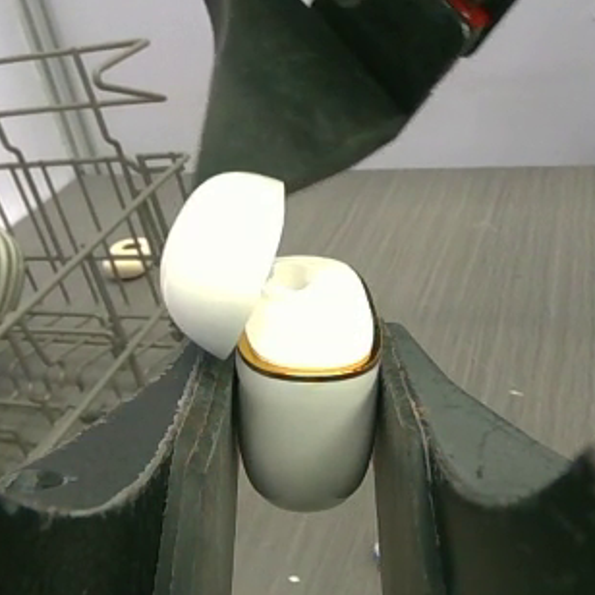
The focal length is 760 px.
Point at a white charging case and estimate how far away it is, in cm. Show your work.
Position in the image: (294, 315)
Opposite edges: (209, 179), (357, 485)
Span in the image = √((357 − 209)² + (485 − 179)²) = 340 px
Physical span ≈ 5.3 cm
Depth = focal length × physical span / span in the image = 760 × 5.3 / 340 = 11.8 cm
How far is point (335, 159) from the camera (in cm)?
21.3
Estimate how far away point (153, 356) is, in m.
0.595
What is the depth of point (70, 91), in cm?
96.8
